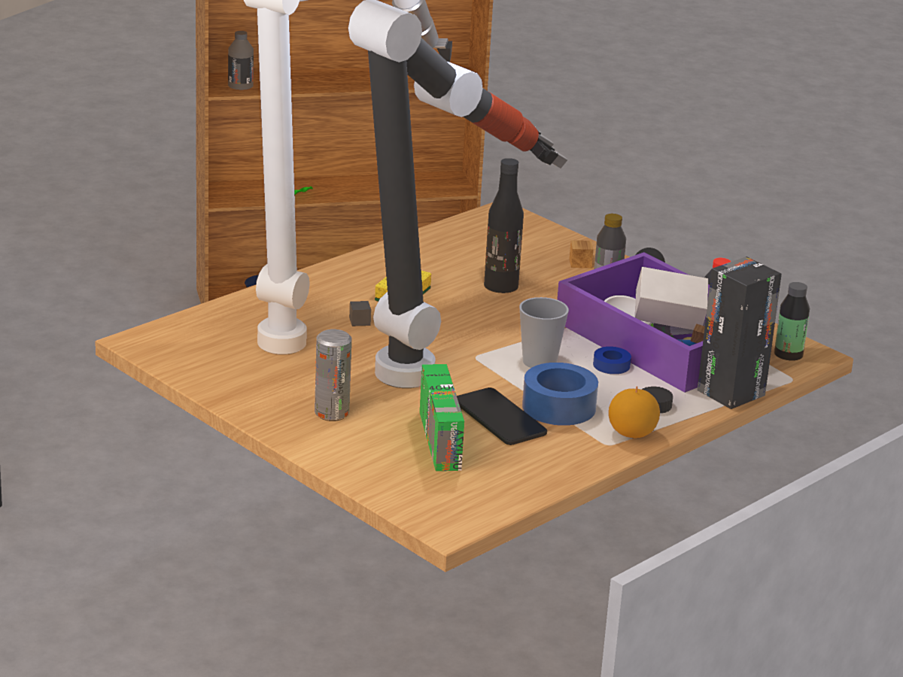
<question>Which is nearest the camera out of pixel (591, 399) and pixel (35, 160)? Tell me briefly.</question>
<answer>That's pixel (591, 399).</answer>
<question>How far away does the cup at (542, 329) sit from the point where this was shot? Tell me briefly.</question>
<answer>About 341 cm from the camera.</answer>
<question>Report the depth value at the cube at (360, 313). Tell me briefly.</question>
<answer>Roughly 355 cm.</answer>
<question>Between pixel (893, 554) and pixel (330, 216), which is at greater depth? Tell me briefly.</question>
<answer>That's pixel (330, 216).</answer>
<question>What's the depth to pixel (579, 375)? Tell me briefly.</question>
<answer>335 cm.</answer>
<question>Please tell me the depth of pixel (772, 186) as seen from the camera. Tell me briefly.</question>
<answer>It's 641 cm away.</answer>
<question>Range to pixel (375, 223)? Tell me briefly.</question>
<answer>Its depth is about 564 cm.</answer>
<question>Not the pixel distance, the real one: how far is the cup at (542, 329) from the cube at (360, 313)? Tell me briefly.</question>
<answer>~32 cm</answer>
